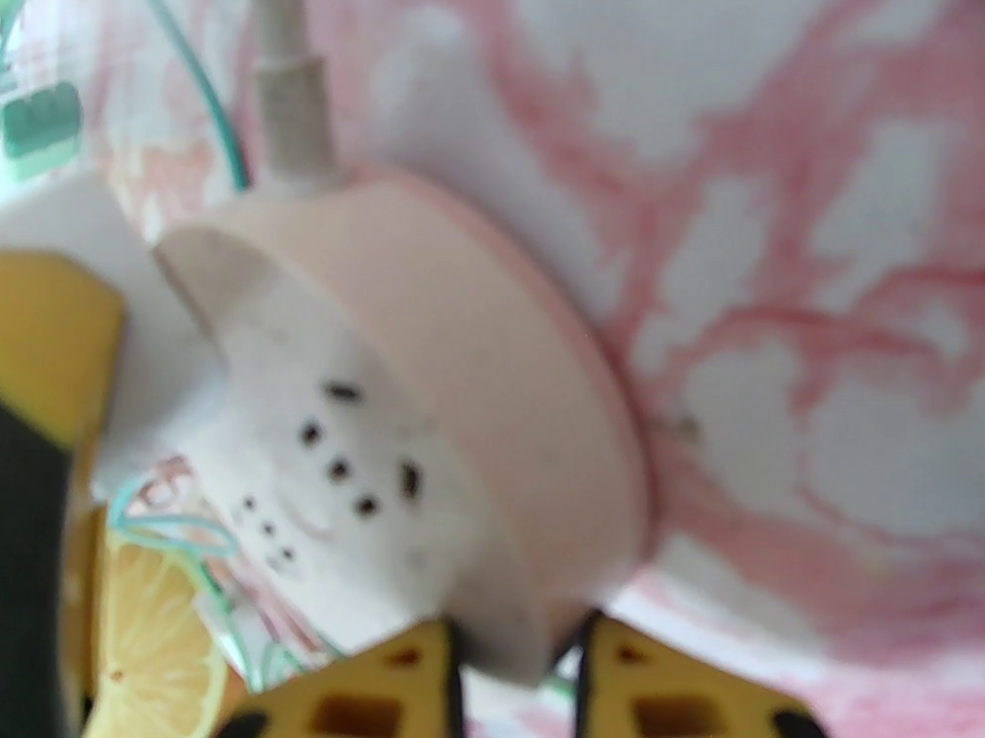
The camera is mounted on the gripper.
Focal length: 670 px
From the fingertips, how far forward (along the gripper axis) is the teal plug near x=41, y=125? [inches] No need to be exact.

7 inches

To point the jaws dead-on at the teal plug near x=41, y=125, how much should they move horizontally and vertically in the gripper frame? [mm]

left by 219 millimetres, then up by 66 millimetres

